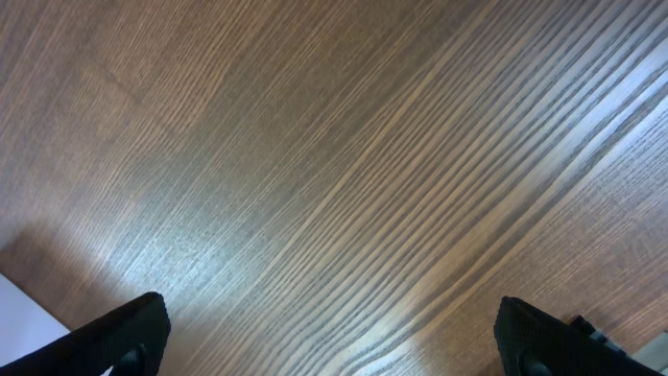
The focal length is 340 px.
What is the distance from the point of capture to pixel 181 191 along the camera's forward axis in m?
0.290

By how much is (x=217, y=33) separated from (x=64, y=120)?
0.155 metres

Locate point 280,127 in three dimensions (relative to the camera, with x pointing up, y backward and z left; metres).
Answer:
(0.047, -0.269, 0.040)

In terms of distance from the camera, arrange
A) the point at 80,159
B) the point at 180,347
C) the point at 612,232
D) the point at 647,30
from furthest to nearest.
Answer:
the point at 180,347 → the point at 80,159 → the point at 612,232 → the point at 647,30

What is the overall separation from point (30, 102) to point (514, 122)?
0.394 meters

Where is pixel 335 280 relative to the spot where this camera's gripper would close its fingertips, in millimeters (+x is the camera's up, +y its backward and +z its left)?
(-47, -200, -4)

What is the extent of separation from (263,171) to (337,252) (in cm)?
9.2

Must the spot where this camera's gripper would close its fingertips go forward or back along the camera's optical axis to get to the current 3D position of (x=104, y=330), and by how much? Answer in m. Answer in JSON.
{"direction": "back", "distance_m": 0.025}

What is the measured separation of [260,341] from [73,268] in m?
0.190

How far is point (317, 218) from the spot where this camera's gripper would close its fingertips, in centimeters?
18.9

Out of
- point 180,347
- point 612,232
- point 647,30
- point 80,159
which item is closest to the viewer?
point 647,30

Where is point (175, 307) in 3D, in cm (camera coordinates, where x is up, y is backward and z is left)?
(-11.4, -31.7, 14.6)

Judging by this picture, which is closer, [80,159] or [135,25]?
[135,25]

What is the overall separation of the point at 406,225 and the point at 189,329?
0.227 metres

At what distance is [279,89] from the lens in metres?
0.262

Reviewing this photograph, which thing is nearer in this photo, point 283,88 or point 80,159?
point 283,88

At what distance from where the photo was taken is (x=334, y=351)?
0.312 metres

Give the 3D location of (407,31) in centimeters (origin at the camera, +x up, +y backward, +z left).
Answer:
(11.2, -24.4, -5.6)

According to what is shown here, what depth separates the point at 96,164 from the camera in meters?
0.291

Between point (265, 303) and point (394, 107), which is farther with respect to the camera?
point (265, 303)

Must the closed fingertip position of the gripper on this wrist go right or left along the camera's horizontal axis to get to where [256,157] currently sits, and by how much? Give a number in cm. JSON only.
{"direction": "left", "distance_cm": 6.1}

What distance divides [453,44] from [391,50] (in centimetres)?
4.4

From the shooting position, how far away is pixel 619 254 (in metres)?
0.267

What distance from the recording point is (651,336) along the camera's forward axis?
11.02 inches

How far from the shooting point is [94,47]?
26.9 centimetres

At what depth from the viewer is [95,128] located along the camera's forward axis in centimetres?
28.4

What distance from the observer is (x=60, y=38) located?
0.885 ft
